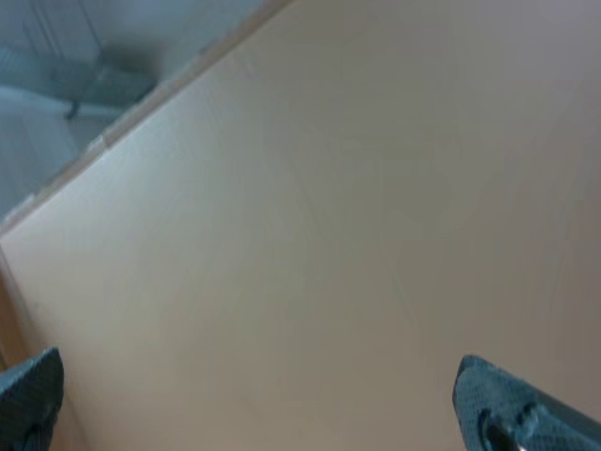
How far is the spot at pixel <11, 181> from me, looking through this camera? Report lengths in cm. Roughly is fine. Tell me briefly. The range from the camera to the spot at pixel <11, 181> is 250cm.
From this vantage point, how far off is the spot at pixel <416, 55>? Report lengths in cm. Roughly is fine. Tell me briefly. The range from the camera to the spot at pixel <416, 55> is 59cm.
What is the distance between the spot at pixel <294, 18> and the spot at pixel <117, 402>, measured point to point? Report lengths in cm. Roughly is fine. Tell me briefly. From the spot at pixel <294, 18> to the spot at pixel <117, 402> it is 90cm.
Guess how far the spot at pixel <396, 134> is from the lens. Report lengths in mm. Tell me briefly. The distance between the lens and the spot at pixel <396, 134> is 618mm.
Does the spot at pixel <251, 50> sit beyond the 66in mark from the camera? no
